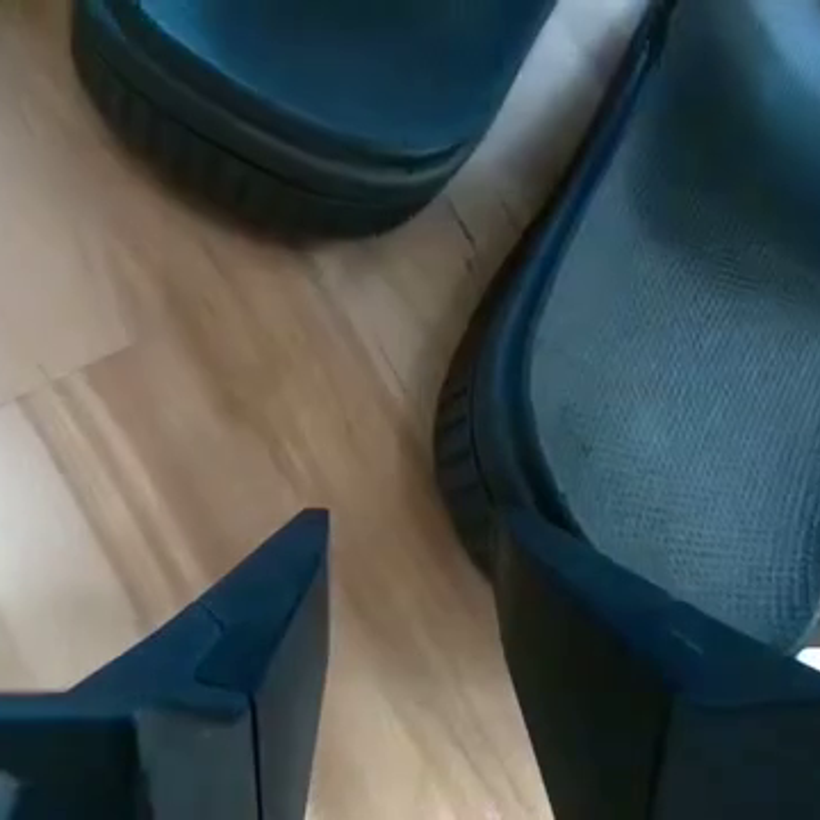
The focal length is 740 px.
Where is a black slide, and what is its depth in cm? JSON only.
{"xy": [310, 105], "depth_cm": 12.0}
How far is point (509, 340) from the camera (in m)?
0.131
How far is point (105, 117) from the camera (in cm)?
13.5
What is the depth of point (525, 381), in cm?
12.7
